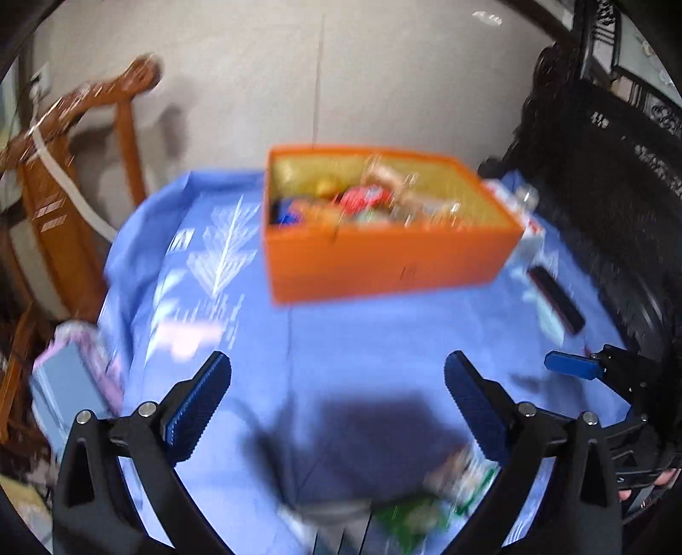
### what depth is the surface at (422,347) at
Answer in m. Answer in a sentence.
I'd say 0.298m.

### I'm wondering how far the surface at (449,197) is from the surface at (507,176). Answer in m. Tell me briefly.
approx 0.209m

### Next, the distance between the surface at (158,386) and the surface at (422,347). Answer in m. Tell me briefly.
Just about 0.315m.

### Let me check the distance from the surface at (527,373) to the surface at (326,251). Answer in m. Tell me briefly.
Somewhere around 0.312m.

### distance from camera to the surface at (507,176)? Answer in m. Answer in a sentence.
I'd estimate 0.492m.

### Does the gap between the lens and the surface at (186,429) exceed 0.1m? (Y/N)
N.

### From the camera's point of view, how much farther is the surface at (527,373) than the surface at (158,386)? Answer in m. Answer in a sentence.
Depth difference is 0.045m.

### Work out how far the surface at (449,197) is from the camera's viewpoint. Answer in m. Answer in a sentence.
It's 0.456m away.

